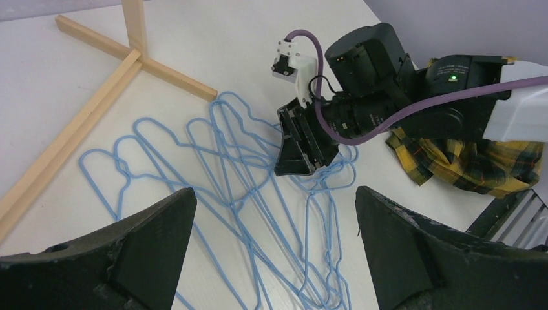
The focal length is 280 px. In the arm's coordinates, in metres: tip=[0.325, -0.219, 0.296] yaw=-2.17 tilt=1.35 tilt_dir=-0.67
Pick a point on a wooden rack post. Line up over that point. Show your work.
Wooden rack post: at (16, 203)
Going straight down, the gripper lands at: (219, 253)
Gap right in the image ≈ -0.236 m
Gap up in the image ≈ 0.042 m
Image right, in the arm's axes = (cos(yaw), sin(yaw)) = (cos(-2.17), sin(-2.17)) = (-0.564, -0.826)
Image up, in the arm's axes = (-sin(yaw), cos(yaw)) = (0.826, -0.564)
Move = gap right × image right + gap up × image up = -0.236 × (-0.564, -0.826) + 0.042 × (0.826, -0.564) = (0.168, 0.171) m
Goal = tip + move = (0.325, -0.219) + (0.168, 0.171) = (0.493, -0.048) m
Length of the move = √(0.168² + 0.171²) = 0.240 m
Lined up before moving (within 0.02 m)? 0.240 ≥ 0.02, so no
